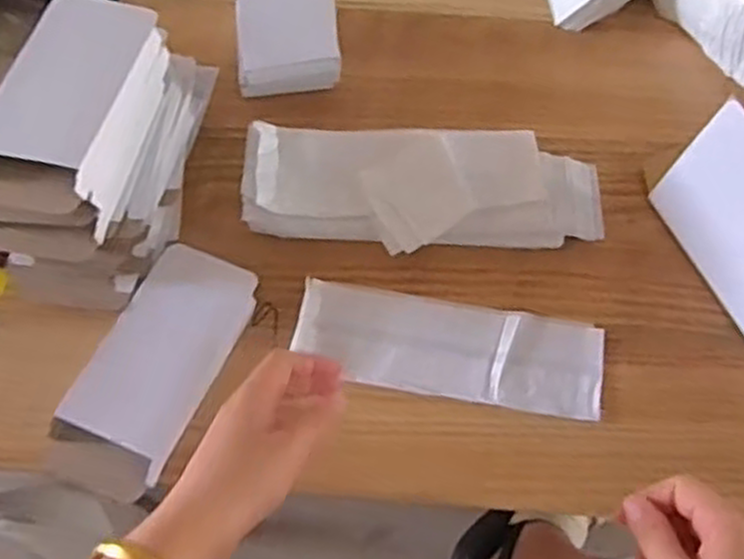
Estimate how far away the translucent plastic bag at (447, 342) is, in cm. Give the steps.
Endpoints: (296, 324), (602, 376)
True span ≈ 24.7 cm
Apparent span = √((602 - 296)² + (376 - 324)²) = 310 px
Focal length ≈ 790 px
Distance = focal length · true span / apparent span = 790 · 24.7 / 310 = 62.9 cm
